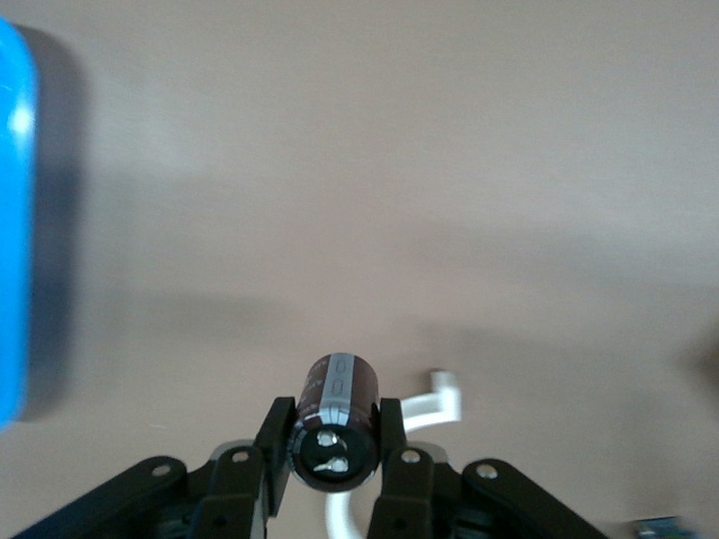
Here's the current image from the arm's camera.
depth at the spot at pixel (603,390) = 312 mm
lens-to-spot at pixel (645,317) distance = 302 mm
depth to the spot at pixel (548,170) = 281 mm
distance between the spot at pixel (164,81) and the spot at pixel (161,175) = 58 mm
relative depth the spot at pixel (161,175) wrt the spot at pixel (409,457) = 161 mm
the spot at pixel (164,81) distance from viewpoint = 268 mm
